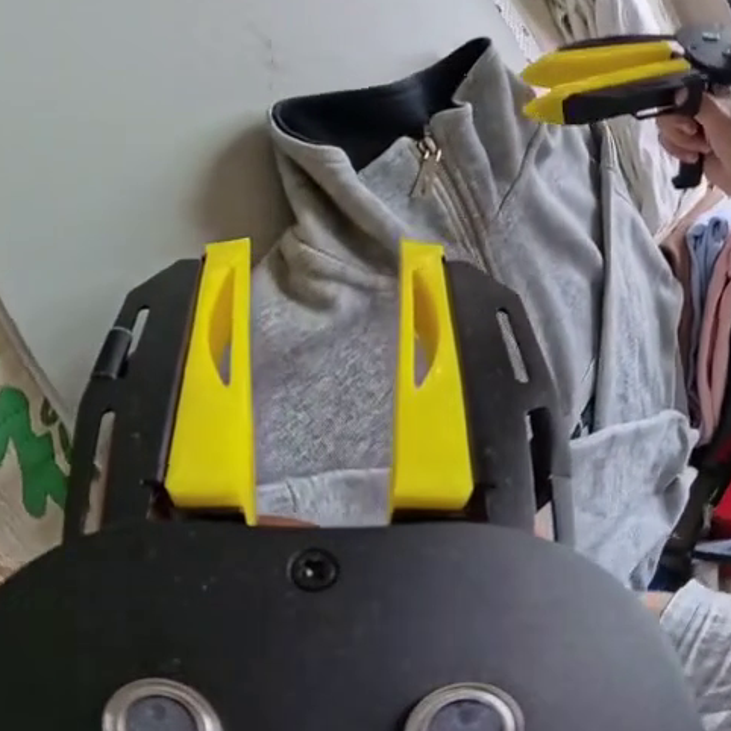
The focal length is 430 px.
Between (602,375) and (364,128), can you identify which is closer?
(364,128)

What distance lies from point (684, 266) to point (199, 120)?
20.82 inches

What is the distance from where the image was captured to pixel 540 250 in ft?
0.941

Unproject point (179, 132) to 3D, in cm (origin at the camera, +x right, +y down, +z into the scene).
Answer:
(-8.7, -10.4, 16.3)

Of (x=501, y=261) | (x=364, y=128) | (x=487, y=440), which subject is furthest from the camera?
(x=501, y=261)

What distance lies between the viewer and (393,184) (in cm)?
20.7

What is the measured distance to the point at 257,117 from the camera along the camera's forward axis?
0.593 ft

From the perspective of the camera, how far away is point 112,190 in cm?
15.4

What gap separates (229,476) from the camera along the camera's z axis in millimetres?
69

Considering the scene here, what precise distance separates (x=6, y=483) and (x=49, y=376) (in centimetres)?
6.2

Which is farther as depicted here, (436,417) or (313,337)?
(313,337)

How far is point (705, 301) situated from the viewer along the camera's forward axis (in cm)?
42.9

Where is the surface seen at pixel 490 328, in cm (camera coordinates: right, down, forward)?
(2.8, -0.7, 9.4)

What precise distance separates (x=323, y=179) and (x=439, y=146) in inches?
3.21

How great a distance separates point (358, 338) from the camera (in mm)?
208

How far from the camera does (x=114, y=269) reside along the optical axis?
0.528 ft

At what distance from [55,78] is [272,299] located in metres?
0.149

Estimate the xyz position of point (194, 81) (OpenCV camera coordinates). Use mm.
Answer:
(-83, -134, 161)

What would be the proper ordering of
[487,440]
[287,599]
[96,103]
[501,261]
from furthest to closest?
1. [501,261]
2. [96,103]
3. [487,440]
4. [287,599]

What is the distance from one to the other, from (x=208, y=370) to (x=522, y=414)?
61 mm

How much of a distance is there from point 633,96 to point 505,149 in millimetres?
87

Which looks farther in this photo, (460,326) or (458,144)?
(458,144)

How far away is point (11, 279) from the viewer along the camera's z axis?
5.42 inches
